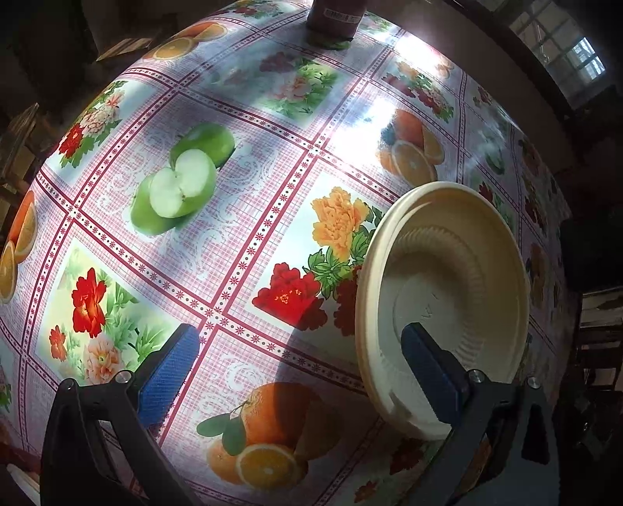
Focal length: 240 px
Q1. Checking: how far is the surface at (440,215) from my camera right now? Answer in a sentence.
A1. The estimated depth of the surface at (440,215) from the camera is 12.1 cm.

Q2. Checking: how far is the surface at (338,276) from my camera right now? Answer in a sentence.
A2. The estimated depth of the surface at (338,276) from the camera is 13.4 cm.

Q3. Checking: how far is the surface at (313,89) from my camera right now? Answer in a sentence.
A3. The estimated depth of the surface at (313,89) from the camera is 15.8 cm.

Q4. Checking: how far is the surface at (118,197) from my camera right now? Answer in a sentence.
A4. The estimated depth of the surface at (118,197) from the camera is 11.2 cm.

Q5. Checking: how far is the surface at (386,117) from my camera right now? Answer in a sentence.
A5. The estimated depth of the surface at (386,117) from the camera is 16.8 cm.

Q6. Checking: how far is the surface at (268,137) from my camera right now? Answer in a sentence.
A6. The estimated depth of the surface at (268,137) from the camera is 14.0 cm.

